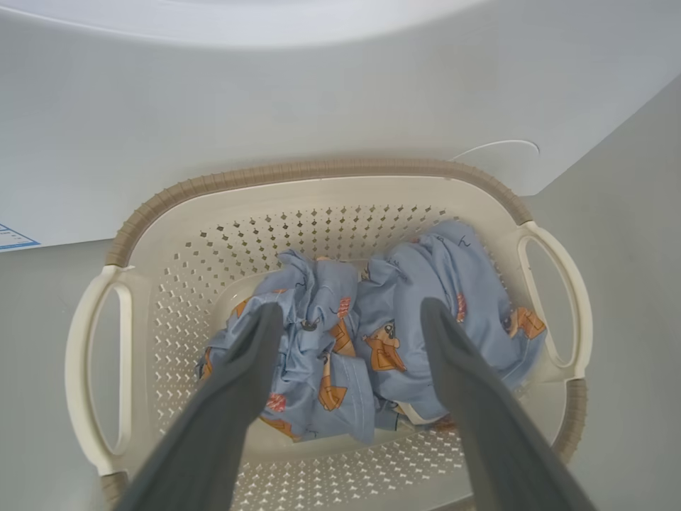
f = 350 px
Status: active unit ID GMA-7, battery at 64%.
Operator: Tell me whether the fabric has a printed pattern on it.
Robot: Yes, it does
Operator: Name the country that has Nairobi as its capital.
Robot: Nairobi is the capital of Kenya.
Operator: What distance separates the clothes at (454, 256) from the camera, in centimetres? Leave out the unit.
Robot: 25.6
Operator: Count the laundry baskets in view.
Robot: One
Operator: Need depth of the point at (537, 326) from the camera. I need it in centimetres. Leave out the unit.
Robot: 23.4
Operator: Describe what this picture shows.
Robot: A cream plastic basket with small holes and side handles holds crumpled blue patterned fabric, next to a large white object on a grey floor, with two dark gripper fingers in the foreground.
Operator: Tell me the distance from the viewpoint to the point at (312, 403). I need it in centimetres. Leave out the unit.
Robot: 26.7
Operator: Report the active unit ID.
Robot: The active unit ID is GMA-7.
